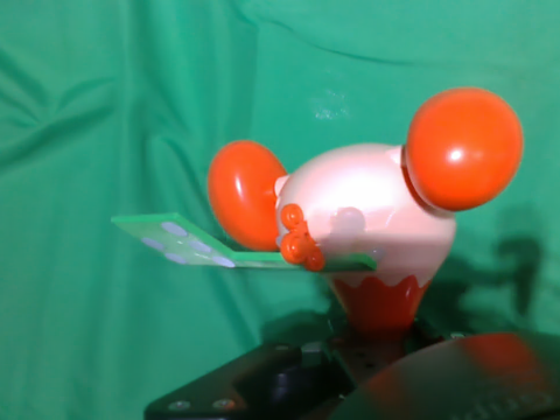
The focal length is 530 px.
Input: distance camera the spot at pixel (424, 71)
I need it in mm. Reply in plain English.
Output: 338 mm.
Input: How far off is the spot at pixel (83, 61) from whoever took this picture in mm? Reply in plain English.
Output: The camera is 355 mm from the spot at pixel (83, 61).
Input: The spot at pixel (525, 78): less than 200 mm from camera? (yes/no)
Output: no
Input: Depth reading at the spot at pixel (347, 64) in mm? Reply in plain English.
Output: Roughly 342 mm from the viewpoint.
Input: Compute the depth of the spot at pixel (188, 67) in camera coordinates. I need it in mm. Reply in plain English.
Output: Roughly 348 mm from the viewpoint.
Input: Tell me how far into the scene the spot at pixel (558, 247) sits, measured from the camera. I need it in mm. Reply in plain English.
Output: Around 339 mm.
